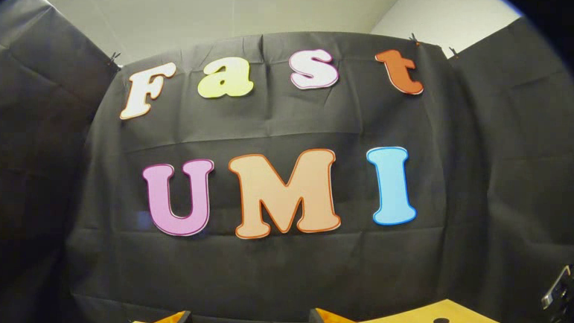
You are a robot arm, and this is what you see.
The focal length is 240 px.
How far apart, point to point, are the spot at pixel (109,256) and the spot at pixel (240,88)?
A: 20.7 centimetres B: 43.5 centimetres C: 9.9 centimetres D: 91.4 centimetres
D
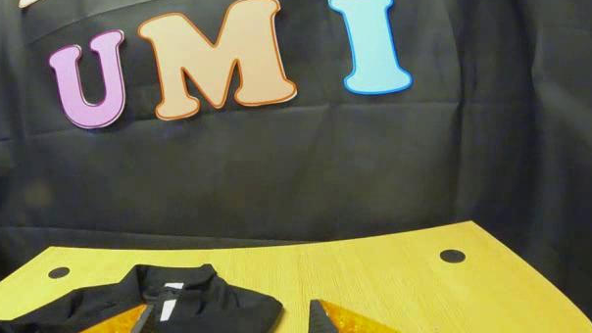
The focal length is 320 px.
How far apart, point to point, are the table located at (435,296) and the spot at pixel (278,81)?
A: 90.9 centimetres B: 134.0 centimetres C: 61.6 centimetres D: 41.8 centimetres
C
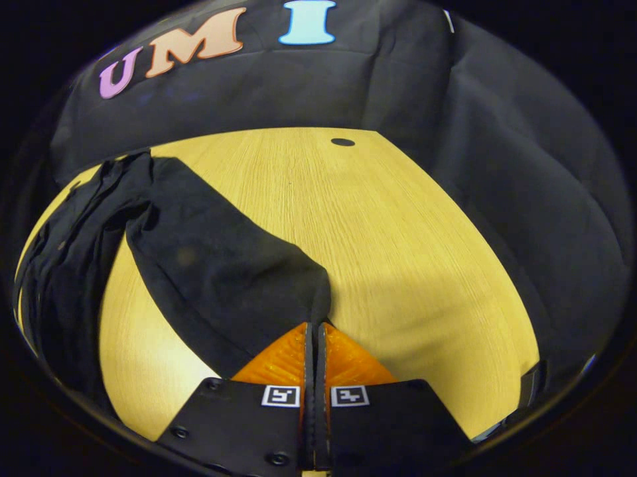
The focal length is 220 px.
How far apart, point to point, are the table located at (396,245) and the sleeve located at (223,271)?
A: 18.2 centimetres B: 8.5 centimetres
A
